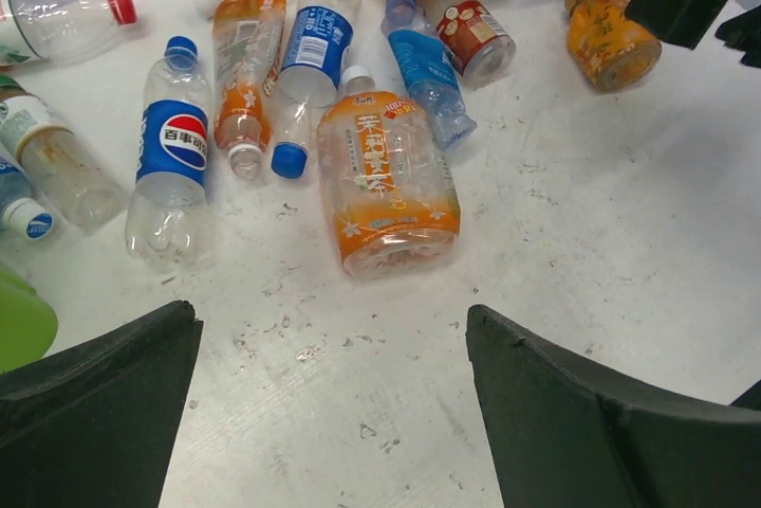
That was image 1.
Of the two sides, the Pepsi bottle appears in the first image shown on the left.
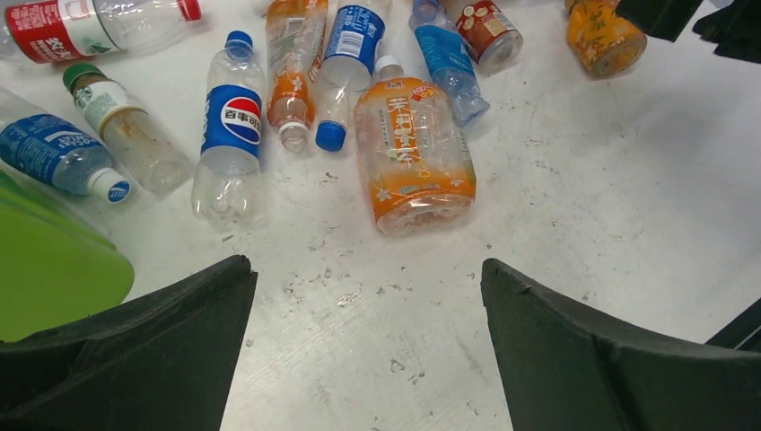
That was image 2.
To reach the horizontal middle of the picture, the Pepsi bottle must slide right.
